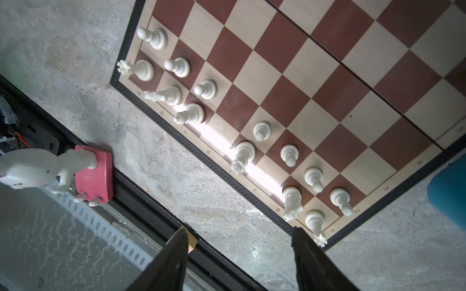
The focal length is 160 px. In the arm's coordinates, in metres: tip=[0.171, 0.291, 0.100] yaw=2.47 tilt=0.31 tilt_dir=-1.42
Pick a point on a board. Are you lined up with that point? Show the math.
Board: pixel (288, 81)
Spot straight below the gripper: (254, 175)
Offset right in the picture ~ 0.026 m
Offset up in the picture ~ 0.085 m
Picture right, in the arm's axes = (cos(yaw), sin(yaw)) = (cos(2.47), sin(2.47)) = (-0.783, 0.622)
Picture up, in the arm's axes = (-sin(yaw), cos(yaw)) = (-0.622, -0.783)
Move = offset right * picture right + offset up * picture up = 0.026 * (-0.783, 0.622) + 0.085 * (-0.622, -0.783) = (-0.073, -0.050) m
New position = tip + move = (0.171, 0.291) + (-0.073, -0.050) = (0.098, 0.241) m
Distance to move = sqrt((-0.073)**2 + (-0.050)**2) = 0.088 m
Lined up (within 0.02 m)? 0.088 >= 0.02, so no
